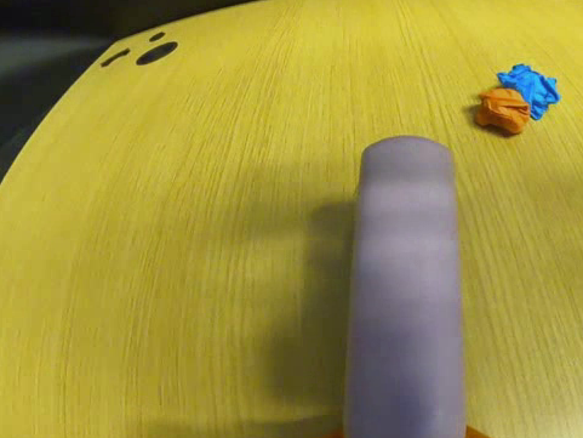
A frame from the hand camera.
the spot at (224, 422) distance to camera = 6.0 in
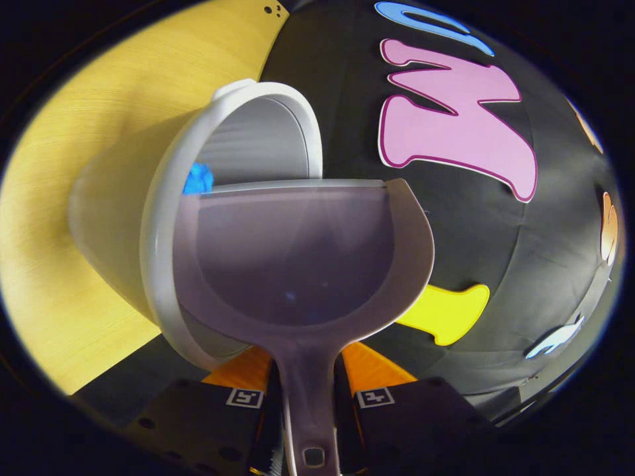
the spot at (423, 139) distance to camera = 13.8 in
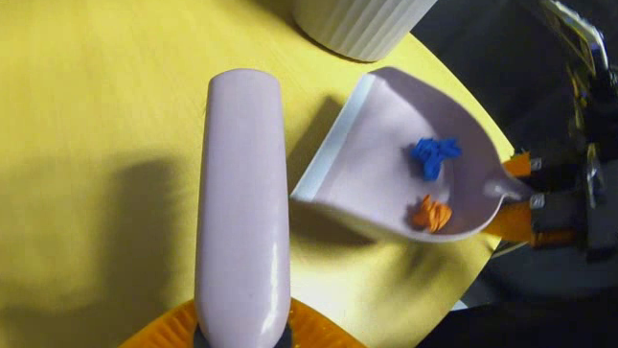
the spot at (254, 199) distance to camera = 4.5 in
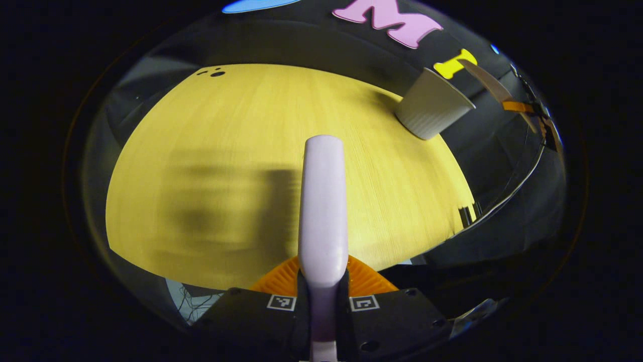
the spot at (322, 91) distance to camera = 16.6 in
